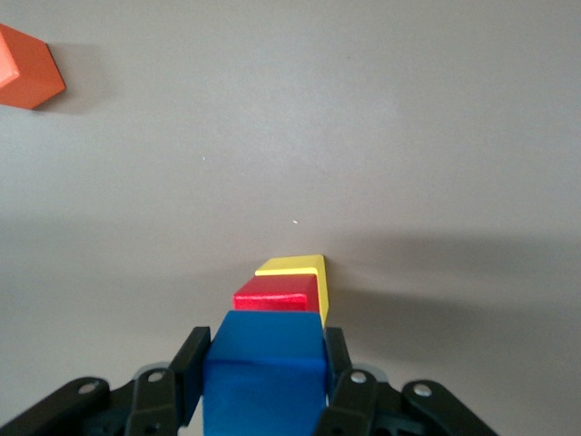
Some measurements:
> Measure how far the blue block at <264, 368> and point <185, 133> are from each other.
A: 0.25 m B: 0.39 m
A
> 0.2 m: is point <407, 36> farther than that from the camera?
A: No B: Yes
B
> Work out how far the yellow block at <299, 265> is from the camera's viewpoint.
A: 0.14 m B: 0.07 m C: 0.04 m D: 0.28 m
D
